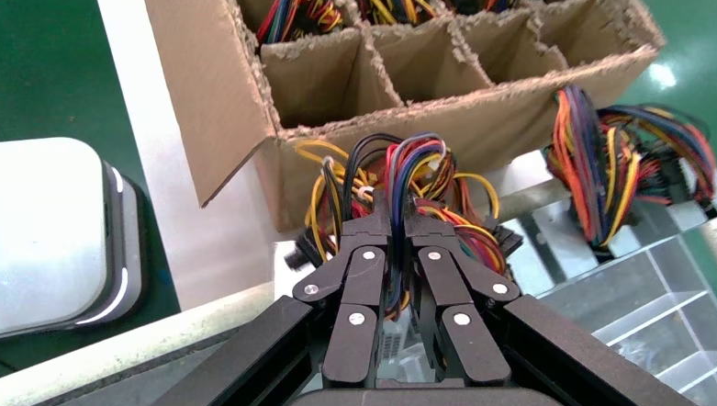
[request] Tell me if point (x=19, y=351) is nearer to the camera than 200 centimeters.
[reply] Yes.
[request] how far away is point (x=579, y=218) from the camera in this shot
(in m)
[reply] 0.33 meters.
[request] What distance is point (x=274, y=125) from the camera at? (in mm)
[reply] 289 millimeters.
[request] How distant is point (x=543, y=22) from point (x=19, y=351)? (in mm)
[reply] 1422 millimeters.
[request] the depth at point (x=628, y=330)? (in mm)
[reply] 483 millimeters.
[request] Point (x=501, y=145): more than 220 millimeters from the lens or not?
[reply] Yes.
